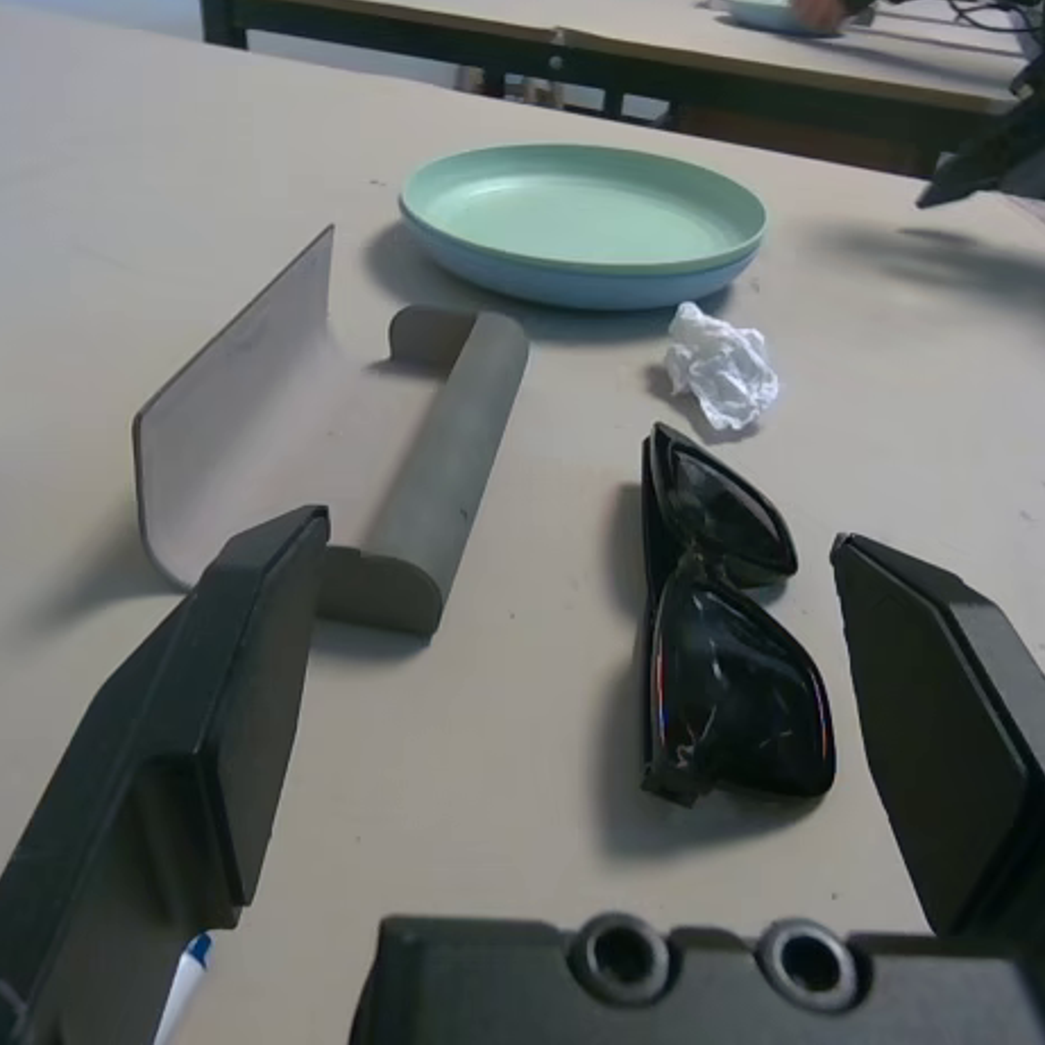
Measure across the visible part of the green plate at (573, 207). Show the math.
True size ≈ 19.2 cm
Edge pixels: (404, 192), (765, 225)
Size in the image = √((765 − 404)² + (225 − 192)²) = 363 px
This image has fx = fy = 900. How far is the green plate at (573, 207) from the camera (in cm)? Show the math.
Depth = focal length × true size ÷ size in the image = 900 × 19.2 ÷ 363 = 47.6 cm
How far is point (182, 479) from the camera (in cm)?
26.2
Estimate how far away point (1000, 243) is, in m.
0.57
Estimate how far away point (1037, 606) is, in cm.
28.7
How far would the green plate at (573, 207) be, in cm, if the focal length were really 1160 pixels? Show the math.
Depth = focal length × true size ÷ size in the image = 1160 × 19.2 ÷ 363 = 61.4 cm
